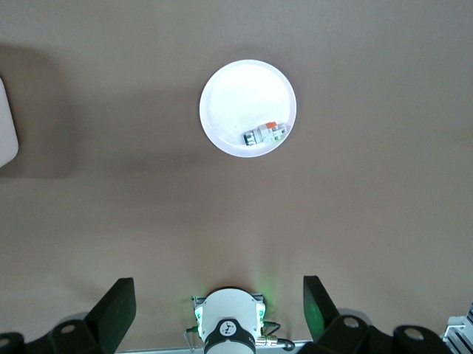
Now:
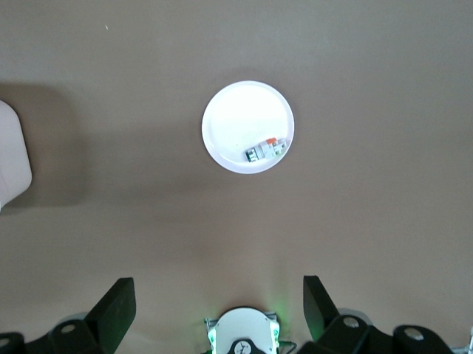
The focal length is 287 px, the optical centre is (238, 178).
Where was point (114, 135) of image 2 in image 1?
[107, 107]
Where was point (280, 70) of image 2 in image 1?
[286, 50]
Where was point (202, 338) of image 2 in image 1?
[188, 314]
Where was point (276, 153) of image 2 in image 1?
[275, 138]
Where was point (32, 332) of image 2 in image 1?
[18, 303]
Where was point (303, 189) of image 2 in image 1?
[299, 176]
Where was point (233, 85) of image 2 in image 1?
[235, 62]
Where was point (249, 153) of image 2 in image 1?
[247, 137]
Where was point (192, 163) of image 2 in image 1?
[187, 142]
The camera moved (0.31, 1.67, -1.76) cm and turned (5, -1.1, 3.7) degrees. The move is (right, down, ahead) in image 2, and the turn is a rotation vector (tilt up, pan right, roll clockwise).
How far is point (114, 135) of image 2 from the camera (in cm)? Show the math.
In image 1: (107, 107)
Lens distortion: small
Corrected for the turn = (107, 107) rotated by (-5, 1.1, -3.7) degrees = (112, 142)
Shift in y = 142 − 135 = 7 px, too small to triangulate
Depth ≈ 58.2 cm
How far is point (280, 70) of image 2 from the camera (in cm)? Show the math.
In image 1: (286, 50)
Lens distortion: small
Corrected for the turn = (286, 50) rotated by (-5, 1.1, -3.7) degrees = (283, 76)
Shift in y = 76 − 70 = 6 px, too small to triangulate
Depth ≈ 55.4 cm
